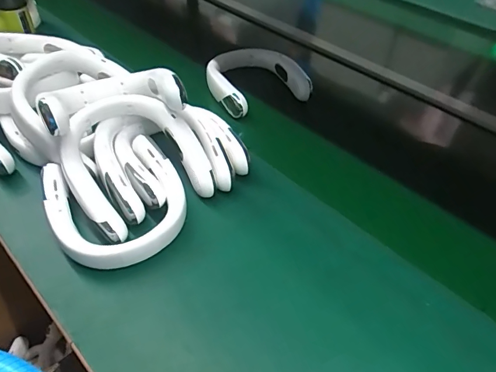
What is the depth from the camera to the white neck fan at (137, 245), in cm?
56.6
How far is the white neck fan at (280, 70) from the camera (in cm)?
84.0
